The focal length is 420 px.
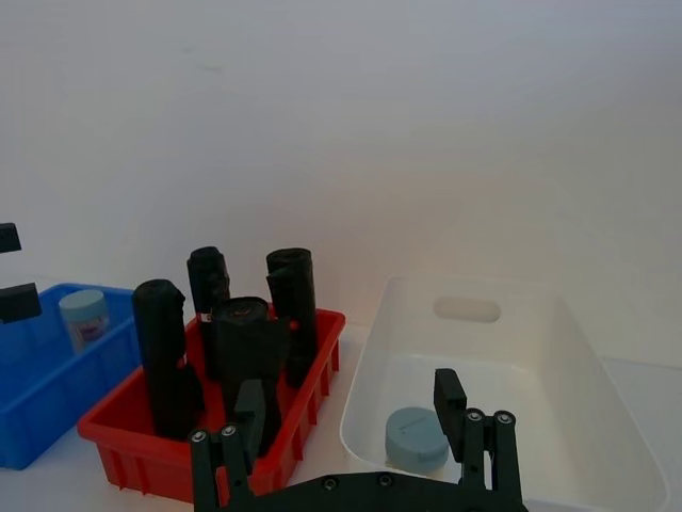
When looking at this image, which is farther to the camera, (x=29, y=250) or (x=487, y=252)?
(x=29, y=250)

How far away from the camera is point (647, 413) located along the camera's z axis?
1.498 feet

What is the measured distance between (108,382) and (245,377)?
24.3 centimetres

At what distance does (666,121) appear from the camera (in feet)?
1.369

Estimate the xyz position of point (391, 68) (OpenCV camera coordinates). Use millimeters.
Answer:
(58, -210, 468)

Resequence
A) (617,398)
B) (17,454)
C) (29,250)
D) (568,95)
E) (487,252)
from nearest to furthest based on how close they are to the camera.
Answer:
(617,398)
(17,454)
(568,95)
(487,252)
(29,250)

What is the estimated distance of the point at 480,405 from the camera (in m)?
0.457

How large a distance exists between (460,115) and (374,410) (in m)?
0.334

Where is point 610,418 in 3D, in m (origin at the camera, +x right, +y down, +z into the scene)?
(0.206, 0.124, 0.317)

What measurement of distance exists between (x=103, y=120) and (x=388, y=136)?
0.415 meters

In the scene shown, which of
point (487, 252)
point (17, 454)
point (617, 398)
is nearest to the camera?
point (617, 398)

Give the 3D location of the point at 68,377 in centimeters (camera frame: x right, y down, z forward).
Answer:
(-27.5, 12.2, 42.1)

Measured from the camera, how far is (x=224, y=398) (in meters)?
0.356

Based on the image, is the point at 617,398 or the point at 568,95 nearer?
the point at 617,398

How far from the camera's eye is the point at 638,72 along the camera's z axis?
40.6 centimetres

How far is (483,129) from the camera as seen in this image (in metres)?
0.469

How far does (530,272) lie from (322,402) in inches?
11.88

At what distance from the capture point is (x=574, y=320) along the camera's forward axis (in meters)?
0.405

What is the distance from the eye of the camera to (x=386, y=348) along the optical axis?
0.495 meters

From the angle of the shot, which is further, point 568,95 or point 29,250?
point 29,250

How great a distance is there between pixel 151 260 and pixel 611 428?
0.653m

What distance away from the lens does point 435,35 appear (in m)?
0.442

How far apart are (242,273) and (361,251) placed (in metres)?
0.201
